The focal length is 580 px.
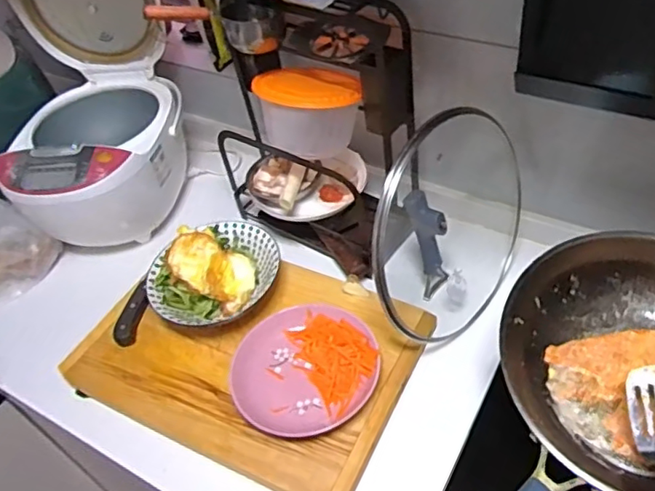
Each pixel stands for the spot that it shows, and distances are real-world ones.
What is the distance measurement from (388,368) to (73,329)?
0.61 meters

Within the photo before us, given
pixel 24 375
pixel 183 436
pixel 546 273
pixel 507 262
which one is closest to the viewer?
pixel 546 273

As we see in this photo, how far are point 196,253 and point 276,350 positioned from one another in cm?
20.6

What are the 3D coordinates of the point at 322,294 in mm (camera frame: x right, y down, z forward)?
(-6, 78, 943)

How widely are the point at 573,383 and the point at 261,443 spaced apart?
405 mm

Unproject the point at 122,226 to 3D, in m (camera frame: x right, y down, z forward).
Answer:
(-0.366, -0.035, 1.082)

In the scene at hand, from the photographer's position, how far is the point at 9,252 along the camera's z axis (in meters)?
1.07

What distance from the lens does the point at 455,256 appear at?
95.9 centimetres

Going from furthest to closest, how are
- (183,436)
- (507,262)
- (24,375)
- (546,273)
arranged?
(24,375)
(507,262)
(183,436)
(546,273)

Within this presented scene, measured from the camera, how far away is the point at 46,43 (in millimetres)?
1122

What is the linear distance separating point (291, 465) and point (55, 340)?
1.858 feet

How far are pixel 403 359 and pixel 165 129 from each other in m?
0.59

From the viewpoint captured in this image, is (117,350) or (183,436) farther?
(117,350)

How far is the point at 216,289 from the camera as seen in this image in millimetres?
927

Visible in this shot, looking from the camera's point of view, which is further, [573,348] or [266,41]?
[266,41]

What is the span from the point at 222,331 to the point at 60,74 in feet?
2.27

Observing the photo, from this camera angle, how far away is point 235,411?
2.700 feet

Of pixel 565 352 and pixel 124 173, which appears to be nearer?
pixel 565 352

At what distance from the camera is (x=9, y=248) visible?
1.06 m

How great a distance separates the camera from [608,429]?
2.173ft

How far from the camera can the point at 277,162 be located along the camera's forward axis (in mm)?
1031

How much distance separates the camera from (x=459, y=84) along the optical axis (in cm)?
103.1

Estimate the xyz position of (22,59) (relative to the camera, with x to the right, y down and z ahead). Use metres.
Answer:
(-0.574, -0.354, 1.144)
